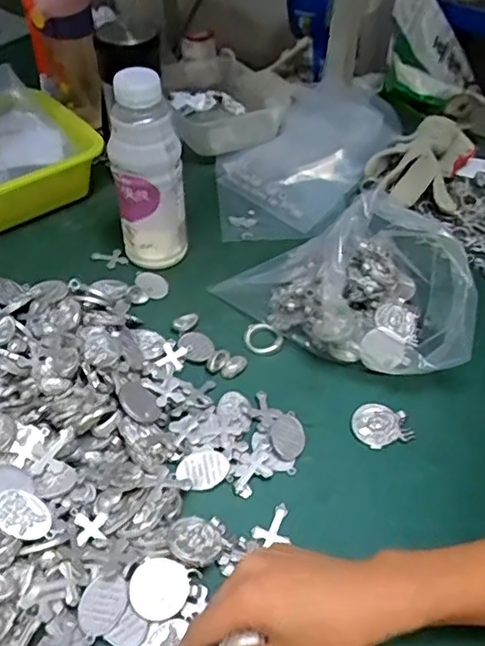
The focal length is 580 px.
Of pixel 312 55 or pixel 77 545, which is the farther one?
pixel 312 55

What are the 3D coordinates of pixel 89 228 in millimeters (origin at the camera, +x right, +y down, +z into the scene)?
(-174, -108, 661)

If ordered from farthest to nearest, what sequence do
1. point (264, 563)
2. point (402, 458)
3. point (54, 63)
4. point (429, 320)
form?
1. point (54, 63)
2. point (429, 320)
3. point (402, 458)
4. point (264, 563)

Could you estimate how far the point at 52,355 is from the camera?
1.549 feet

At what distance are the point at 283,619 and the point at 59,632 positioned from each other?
15.4 centimetres

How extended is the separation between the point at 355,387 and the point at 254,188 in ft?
1.04

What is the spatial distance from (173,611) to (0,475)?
0.506 ft

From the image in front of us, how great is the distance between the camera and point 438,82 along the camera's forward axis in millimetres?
1666

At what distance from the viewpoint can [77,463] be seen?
43.8 centimetres

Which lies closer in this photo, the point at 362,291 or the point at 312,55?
the point at 362,291

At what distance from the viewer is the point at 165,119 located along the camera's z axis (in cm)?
51.9

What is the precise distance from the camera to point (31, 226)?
66.9cm

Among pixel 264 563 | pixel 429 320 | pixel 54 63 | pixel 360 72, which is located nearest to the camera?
pixel 264 563

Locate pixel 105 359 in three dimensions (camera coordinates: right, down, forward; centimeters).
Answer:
(-11.3, 3.0, 47.3)

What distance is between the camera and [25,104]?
70.7 centimetres

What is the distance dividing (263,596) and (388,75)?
173.5cm

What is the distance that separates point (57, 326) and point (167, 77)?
0.58 metres

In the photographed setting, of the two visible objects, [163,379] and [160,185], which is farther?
[160,185]

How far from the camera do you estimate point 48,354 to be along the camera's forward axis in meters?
0.48

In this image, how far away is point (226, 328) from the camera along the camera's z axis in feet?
1.85

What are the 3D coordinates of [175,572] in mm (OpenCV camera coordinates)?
(-46, 170, 389)

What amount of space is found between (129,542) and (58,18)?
2.035 ft

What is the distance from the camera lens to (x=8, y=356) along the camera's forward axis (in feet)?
1.58
